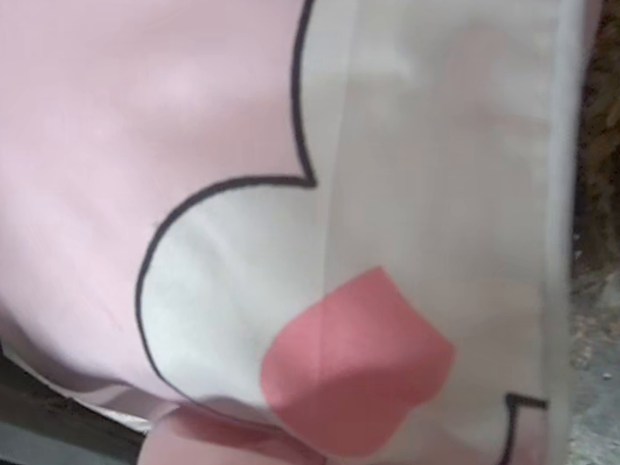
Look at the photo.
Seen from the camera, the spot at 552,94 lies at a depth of 86 millimeters.
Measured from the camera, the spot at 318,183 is 93 millimeters away.
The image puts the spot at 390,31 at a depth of 89 millimeters.
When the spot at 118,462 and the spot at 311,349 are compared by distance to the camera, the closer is the spot at 311,349.
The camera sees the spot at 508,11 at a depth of 86 millimeters.
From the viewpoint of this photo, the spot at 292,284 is 97 millimeters away.
